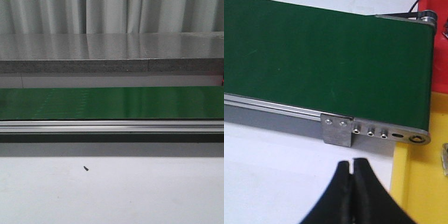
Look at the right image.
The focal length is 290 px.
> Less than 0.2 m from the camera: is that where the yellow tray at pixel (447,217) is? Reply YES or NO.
NO.
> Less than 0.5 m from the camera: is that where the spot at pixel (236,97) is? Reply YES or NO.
YES.
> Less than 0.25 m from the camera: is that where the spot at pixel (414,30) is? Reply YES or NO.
NO.
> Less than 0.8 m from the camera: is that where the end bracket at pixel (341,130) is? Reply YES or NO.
YES.
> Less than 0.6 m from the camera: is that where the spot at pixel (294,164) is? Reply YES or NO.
YES.
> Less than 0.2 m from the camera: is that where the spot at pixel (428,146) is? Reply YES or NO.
NO.
